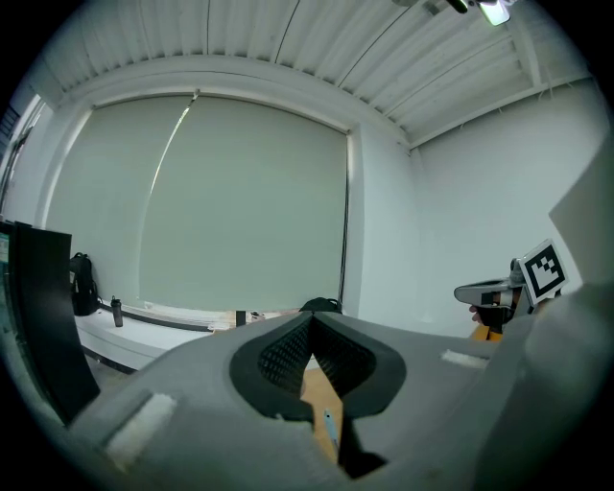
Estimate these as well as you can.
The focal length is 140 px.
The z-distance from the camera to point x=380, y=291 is 1.23m.
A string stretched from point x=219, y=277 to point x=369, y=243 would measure 1.23m.
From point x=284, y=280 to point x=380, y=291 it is 0.87m.
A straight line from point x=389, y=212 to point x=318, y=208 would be 0.73m long.
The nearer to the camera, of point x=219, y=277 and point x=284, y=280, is point x=219, y=277.
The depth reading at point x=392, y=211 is 1.36m.
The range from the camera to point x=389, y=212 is 1.34m.
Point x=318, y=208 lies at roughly 1.28m from the camera.
